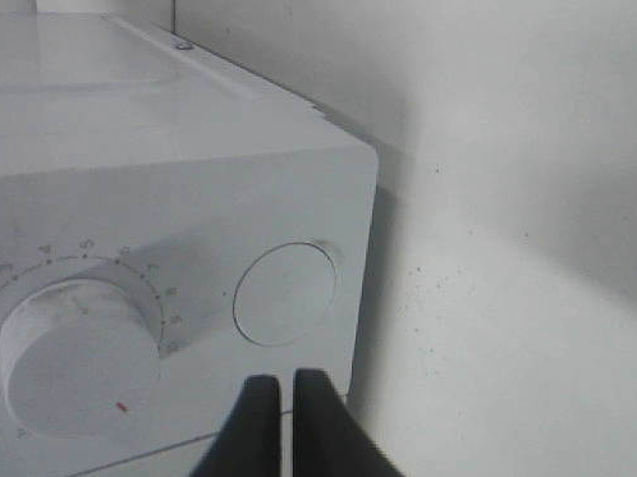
Q1. how wide the round button located at [284, 293] is?
A1. 34 mm.

